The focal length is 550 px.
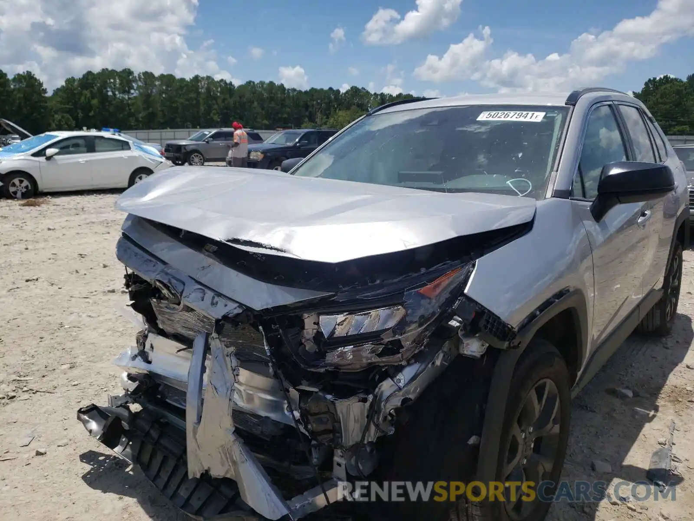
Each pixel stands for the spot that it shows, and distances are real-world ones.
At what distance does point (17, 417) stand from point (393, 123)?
299 cm

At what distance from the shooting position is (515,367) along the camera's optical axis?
2.04 m

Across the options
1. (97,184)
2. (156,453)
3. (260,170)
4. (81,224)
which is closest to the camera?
(156,453)

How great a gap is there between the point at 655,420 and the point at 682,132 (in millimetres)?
62944

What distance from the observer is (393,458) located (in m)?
1.92

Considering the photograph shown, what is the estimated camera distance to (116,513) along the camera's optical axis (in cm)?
256

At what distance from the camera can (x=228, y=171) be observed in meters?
2.99

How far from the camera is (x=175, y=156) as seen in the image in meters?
22.8

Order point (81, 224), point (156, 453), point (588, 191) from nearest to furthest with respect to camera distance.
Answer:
point (156, 453) < point (588, 191) < point (81, 224)

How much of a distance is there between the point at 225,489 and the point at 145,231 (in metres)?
1.17

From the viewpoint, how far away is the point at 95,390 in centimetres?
369

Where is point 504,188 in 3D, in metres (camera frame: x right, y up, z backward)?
(0.78, 0.36, -2.72)

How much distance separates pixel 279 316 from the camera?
192 cm

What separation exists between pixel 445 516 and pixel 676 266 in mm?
3786

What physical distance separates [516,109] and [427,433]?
2.06 meters

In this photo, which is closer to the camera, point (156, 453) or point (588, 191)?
point (156, 453)

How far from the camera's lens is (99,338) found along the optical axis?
4570mm

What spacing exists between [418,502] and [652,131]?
12.4 feet

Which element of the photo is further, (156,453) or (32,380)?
(32,380)

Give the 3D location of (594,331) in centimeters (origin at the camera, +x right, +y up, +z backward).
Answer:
(124, -35, -277)

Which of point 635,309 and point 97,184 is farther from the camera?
point 97,184

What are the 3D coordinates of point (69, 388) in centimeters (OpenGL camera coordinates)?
(-188, -86, -373)

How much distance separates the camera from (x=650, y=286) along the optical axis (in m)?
3.82
